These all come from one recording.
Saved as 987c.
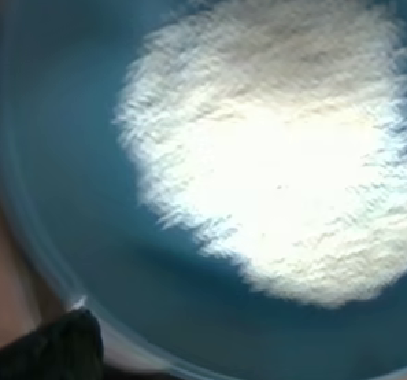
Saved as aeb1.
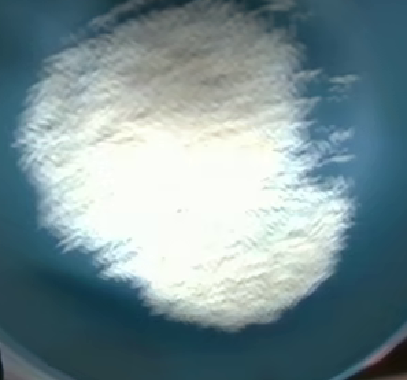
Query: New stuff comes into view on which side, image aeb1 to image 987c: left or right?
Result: left
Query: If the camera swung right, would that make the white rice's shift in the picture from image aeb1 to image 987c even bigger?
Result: no
